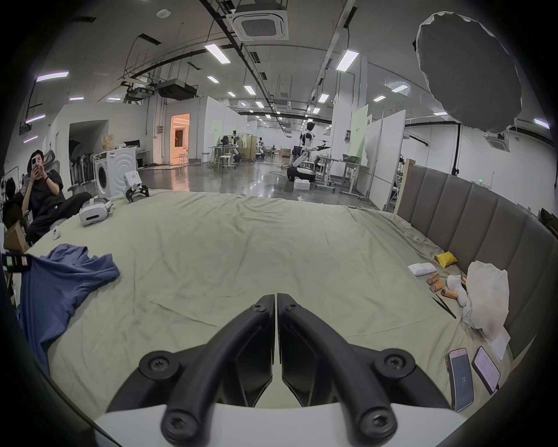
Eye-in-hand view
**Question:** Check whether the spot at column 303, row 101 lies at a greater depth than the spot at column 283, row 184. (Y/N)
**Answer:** Y.

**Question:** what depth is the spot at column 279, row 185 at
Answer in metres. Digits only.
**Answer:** 3.64

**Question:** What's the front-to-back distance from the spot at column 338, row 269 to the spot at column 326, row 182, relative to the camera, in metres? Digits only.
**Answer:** 3.27

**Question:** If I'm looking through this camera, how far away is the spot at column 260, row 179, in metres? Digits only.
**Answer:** 3.98

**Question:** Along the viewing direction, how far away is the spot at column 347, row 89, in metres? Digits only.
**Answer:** 4.21

